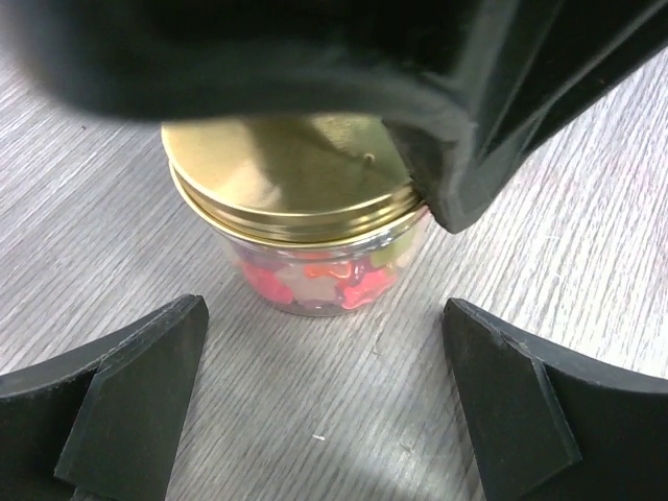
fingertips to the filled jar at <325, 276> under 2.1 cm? no
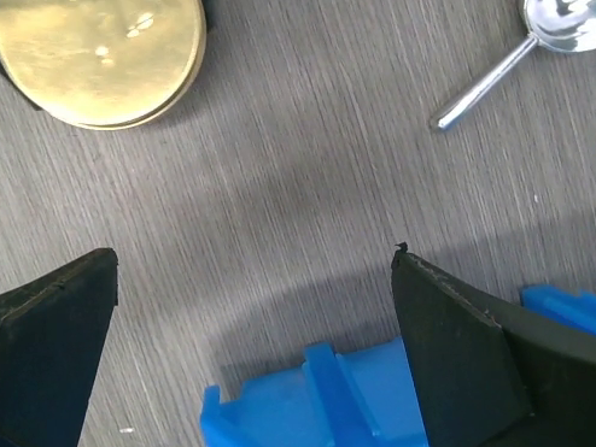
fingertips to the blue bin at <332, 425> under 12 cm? yes
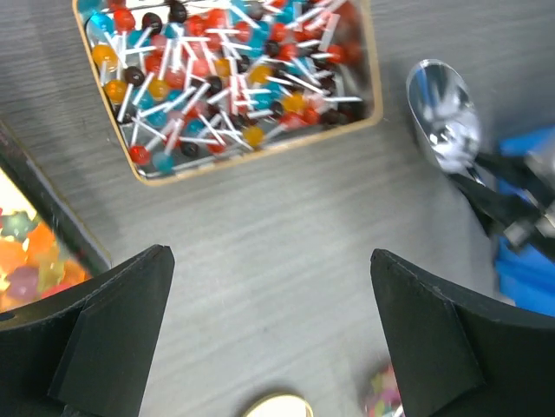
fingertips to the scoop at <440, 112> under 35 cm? yes
